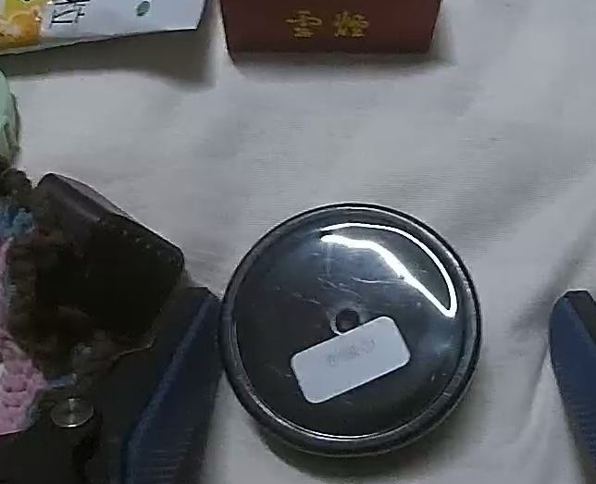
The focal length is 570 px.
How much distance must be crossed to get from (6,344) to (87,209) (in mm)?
30

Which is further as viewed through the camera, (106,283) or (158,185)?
(158,185)

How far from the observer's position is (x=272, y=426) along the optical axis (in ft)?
0.308

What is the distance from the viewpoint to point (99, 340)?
103 millimetres

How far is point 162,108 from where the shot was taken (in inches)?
5.39

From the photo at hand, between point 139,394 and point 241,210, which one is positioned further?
point 241,210

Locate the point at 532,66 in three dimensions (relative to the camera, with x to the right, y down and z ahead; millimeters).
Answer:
(62, -46, 137)

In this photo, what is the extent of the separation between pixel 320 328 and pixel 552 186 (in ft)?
0.214

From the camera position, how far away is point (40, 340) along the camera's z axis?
0.091 metres

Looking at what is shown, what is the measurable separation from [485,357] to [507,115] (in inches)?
2.41

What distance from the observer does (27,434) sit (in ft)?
0.247

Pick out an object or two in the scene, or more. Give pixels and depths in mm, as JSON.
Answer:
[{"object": "round black tin", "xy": [351, 329], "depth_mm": 98}]

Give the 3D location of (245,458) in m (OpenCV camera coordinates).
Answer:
(-0.011, 0.041, 0.103)

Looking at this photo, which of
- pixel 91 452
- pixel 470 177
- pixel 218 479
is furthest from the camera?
pixel 470 177

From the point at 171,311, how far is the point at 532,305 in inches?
2.83

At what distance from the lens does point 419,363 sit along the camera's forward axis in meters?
0.094

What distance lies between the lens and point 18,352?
0.093m

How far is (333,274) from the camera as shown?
0.102m
